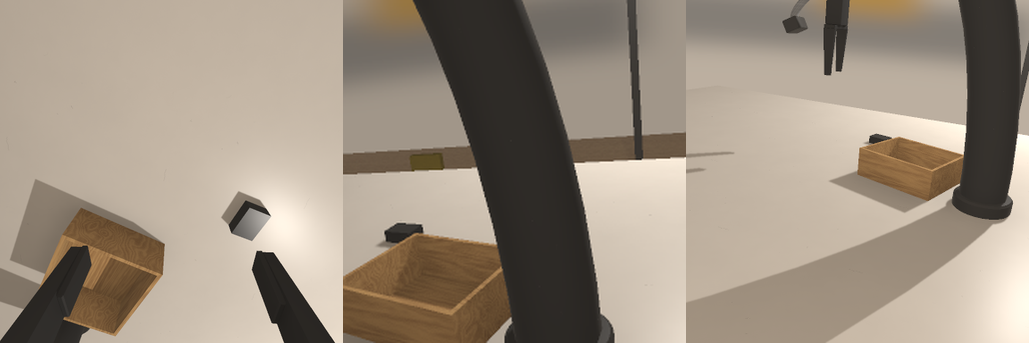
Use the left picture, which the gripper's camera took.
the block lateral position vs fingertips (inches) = 3.6 right
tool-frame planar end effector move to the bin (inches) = 3.9 left, then 8.3 down
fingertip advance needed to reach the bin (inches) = 6.0
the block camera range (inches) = 10.3
